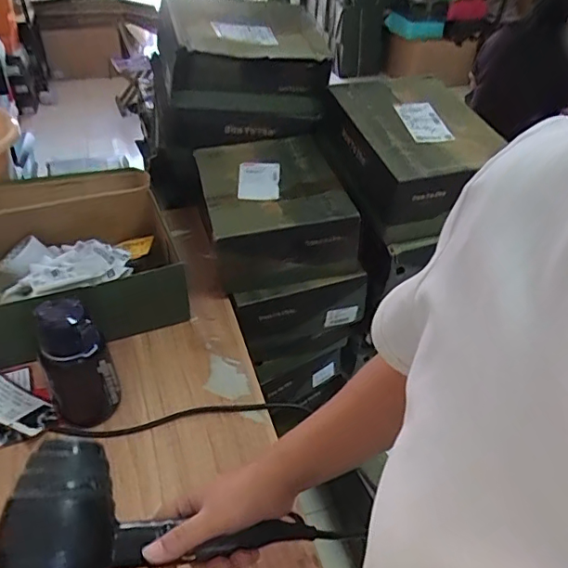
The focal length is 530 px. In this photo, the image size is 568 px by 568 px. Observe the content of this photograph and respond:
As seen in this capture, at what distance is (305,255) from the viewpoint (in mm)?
933

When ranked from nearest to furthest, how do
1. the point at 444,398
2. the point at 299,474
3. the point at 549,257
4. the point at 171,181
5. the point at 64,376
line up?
the point at 549,257 < the point at 444,398 < the point at 299,474 < the point at 64,376 < the point at 171,181

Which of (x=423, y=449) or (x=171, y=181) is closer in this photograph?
(x=423, y=449)

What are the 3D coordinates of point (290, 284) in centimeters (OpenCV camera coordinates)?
(1.1, 0.1, 95.7)

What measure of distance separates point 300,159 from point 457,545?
37.00 inches

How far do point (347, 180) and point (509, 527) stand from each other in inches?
31.57

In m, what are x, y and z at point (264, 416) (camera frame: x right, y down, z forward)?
(-0.029, 0.195, 0.774)

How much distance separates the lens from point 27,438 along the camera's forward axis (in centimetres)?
72.9

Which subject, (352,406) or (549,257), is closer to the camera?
(549,257)

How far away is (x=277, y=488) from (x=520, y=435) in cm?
28.6

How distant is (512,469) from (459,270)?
0.097m

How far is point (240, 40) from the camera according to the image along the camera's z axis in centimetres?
107.6

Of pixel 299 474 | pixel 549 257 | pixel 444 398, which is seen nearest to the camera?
pixel 549 257

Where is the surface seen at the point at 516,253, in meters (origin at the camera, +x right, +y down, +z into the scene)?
(0.103, -0.013, 0.232)

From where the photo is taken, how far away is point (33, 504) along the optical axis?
399 mm

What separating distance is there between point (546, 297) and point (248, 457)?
58.9 centimetres

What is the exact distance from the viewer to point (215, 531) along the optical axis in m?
0.424

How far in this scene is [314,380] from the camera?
4.111ft

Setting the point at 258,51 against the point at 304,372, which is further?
the point at 304,372

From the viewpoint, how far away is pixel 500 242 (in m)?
0.241

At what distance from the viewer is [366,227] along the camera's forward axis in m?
0.913

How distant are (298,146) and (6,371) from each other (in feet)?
2.261

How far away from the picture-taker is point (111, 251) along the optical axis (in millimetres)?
821
